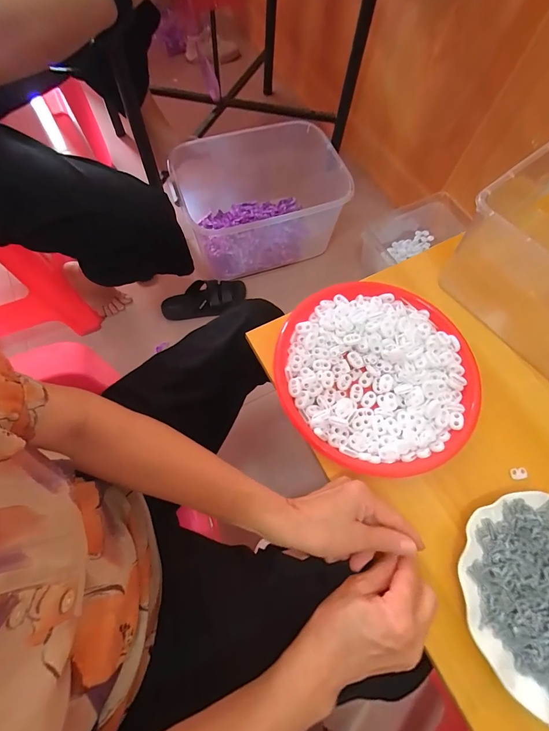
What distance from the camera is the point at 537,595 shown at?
0.346 m

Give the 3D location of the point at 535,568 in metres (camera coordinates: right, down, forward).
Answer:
(0.255, 0.197, 0.352)

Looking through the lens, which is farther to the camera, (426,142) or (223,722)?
(426,142)

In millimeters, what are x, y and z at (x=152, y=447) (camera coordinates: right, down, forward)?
(-117, 77, 326)

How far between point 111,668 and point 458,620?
0.333 meters

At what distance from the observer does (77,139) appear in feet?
4.750

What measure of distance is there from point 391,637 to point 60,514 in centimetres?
27.0

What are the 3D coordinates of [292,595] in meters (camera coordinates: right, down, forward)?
(0.021, 0.272, 0.422)

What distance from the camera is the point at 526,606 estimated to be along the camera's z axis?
342 millimetres

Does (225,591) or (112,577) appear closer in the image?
(112,577)

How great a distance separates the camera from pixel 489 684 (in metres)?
0.343

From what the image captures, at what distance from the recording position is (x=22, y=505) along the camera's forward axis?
226 mm

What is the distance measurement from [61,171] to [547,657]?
2.711ft

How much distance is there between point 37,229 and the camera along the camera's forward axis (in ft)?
1.795

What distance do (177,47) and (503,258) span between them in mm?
1742

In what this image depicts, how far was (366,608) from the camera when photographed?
298 millimetres

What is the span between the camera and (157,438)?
330 millimetres

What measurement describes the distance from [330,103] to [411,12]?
0.605 metres

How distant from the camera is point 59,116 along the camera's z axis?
1344 millimetres

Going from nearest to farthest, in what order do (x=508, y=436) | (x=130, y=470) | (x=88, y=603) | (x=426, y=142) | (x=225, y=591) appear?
(x=88, y=603), (x=130, y=470), (x=225, y=591), (x=508, y=436), (x=426, y=142)

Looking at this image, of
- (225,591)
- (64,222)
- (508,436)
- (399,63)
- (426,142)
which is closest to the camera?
(225,591)

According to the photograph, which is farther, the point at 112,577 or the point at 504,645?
the point at 504,645

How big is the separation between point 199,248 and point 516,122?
2.744ft
